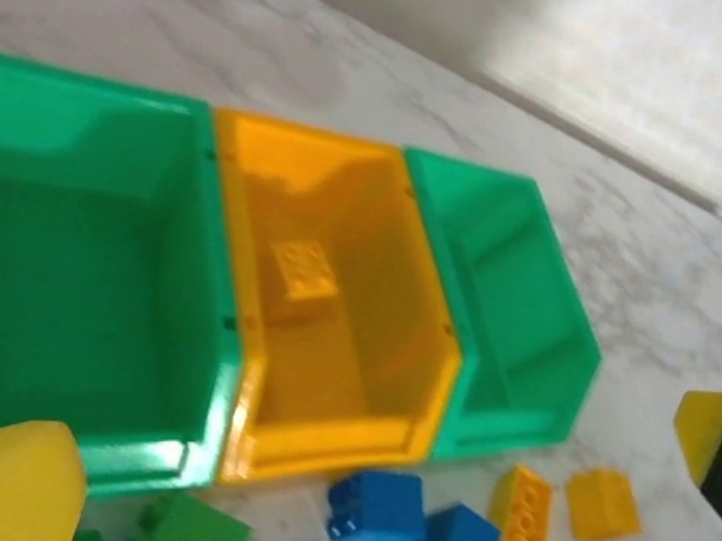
**Question:** Gust hitting the yellow brick @ column 601, row 494 on its outward-facing side: would it move right or left in the photo?
**Answer:** left

**Question:** Suppose the green bin @ column 63, row 291 gets nudged to the left in the picture; would it end up more centred?
**Answer:** no

